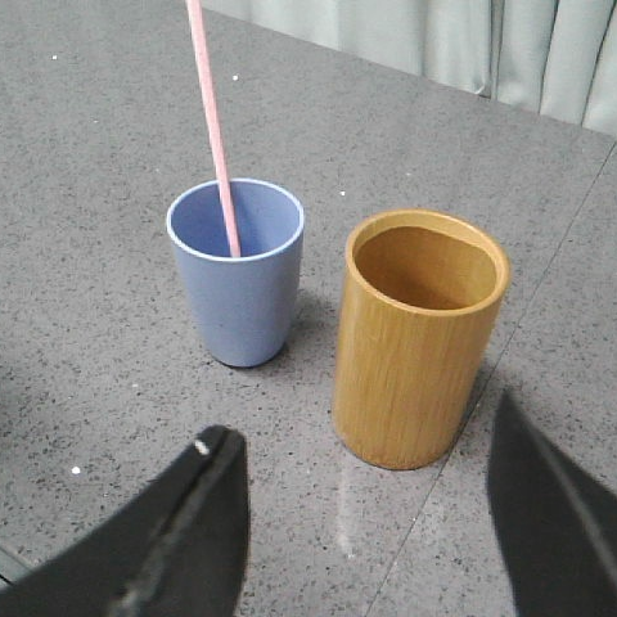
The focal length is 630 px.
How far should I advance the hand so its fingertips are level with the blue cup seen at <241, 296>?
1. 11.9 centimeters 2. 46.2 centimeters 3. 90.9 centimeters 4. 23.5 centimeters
4
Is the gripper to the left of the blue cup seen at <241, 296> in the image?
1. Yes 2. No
2
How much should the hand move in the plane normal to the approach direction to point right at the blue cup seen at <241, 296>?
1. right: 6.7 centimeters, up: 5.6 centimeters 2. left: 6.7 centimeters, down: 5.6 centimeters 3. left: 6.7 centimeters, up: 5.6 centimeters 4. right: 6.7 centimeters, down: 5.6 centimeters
2
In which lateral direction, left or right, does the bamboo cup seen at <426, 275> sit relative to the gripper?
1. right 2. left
1
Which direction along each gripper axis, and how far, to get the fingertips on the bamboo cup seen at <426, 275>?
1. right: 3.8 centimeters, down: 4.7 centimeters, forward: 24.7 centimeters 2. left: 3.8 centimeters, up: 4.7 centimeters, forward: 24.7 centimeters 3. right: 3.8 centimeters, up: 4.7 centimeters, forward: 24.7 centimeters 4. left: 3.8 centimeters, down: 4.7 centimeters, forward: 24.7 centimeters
1
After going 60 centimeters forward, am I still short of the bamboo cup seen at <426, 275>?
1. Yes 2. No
2
